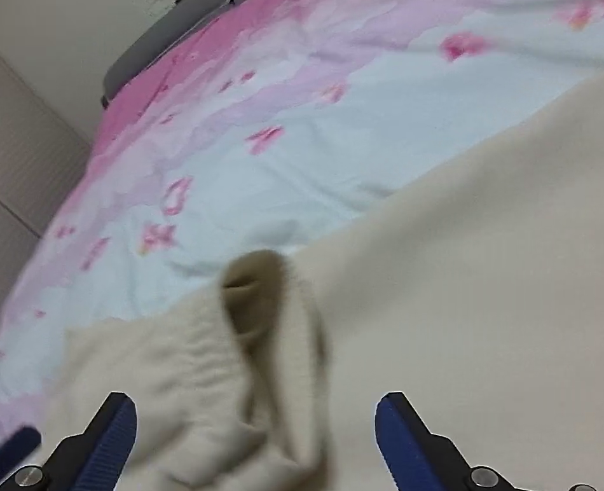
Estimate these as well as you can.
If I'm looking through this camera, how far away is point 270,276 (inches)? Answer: From the lens, point 270,276 is about 10in away.
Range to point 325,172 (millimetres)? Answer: From where the picture was taken, point 325,172 is about 357mm away.
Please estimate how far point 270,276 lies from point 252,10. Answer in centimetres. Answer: The direct distance between point 270,276 and point 252,10 works out to 145cm.
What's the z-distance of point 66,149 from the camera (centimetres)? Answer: The camera sees point 66,149 at a depth of 218cm.
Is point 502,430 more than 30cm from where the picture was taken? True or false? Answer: False.
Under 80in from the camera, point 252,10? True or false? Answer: True.
